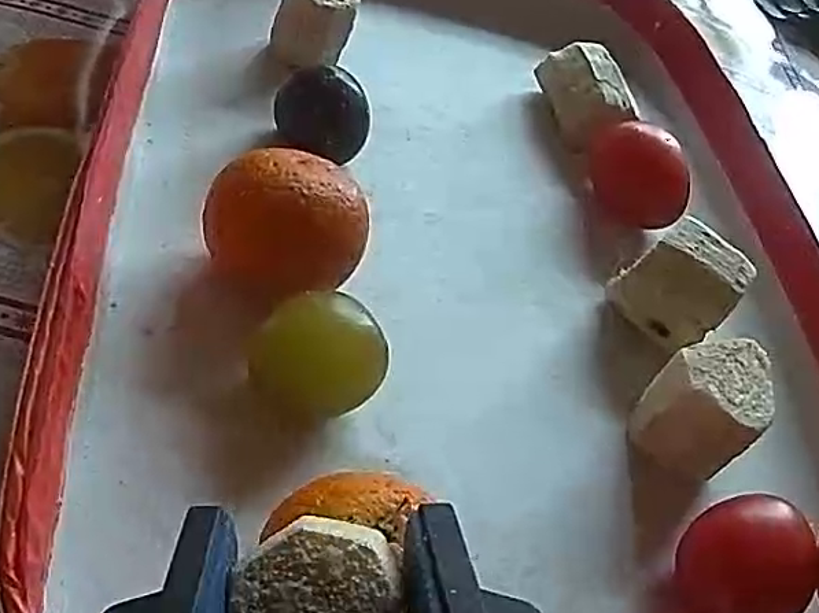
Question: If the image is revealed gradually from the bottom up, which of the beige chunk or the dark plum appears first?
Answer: The beige chunk

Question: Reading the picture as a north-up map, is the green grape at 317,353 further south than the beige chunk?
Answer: No

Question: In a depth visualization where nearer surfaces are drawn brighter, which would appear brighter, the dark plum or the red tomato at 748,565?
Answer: The red tomato

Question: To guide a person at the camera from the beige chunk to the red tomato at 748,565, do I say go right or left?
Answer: Right

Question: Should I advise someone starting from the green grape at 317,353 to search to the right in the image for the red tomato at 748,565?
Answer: Yes

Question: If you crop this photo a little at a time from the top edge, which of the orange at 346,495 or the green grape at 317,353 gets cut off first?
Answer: The green grape

